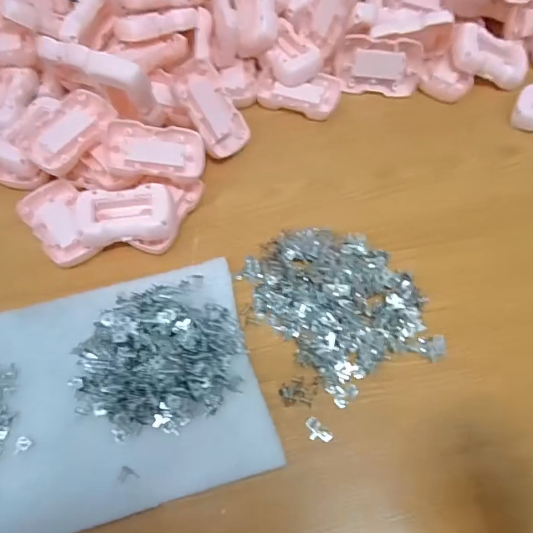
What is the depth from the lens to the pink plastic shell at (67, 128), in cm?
41.0
